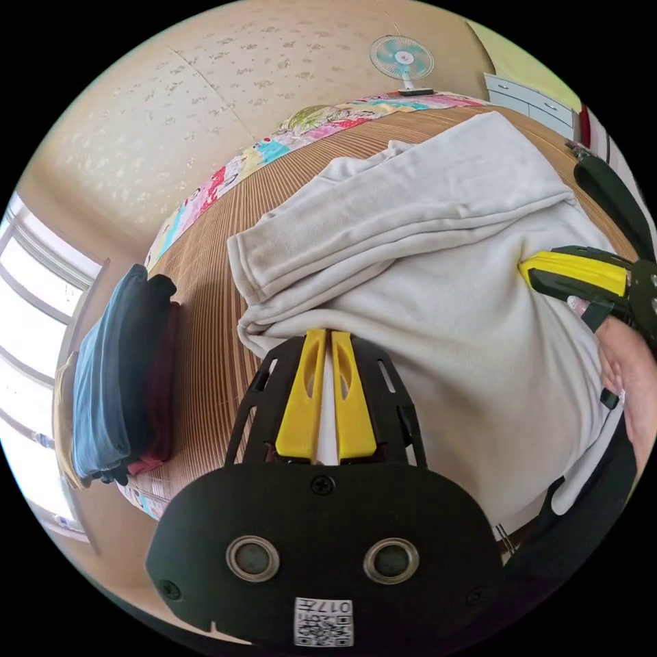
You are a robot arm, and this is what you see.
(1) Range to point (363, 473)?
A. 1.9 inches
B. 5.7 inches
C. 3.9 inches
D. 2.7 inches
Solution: A
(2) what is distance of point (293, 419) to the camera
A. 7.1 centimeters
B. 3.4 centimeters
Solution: A
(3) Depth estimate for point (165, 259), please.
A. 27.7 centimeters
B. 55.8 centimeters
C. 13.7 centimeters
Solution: B
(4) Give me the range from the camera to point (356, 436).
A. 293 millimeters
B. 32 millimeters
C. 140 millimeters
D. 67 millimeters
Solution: D
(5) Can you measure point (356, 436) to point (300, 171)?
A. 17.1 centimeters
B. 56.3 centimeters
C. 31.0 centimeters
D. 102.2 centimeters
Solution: B
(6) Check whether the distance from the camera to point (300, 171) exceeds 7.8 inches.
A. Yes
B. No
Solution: A
